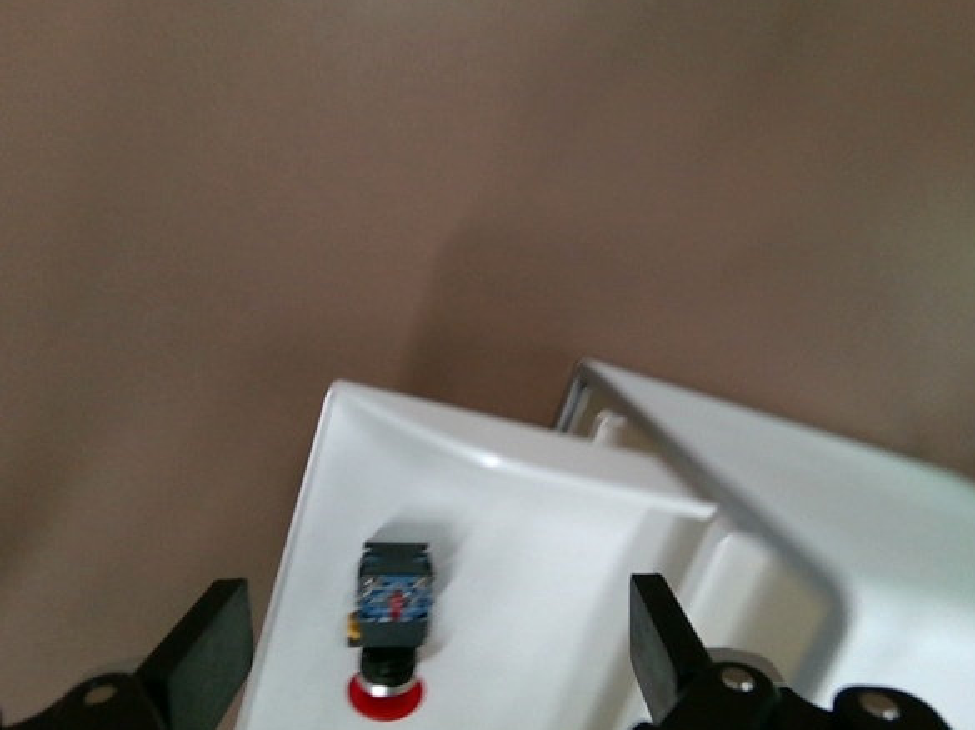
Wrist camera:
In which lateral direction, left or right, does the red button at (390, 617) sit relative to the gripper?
left
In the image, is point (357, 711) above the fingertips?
no
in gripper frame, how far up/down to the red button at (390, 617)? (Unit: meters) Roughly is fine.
0.07 m down
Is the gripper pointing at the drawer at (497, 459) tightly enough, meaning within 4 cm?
yes
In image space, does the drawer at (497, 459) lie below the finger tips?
no
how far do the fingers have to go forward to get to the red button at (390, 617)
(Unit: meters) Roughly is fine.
about 0.12 m
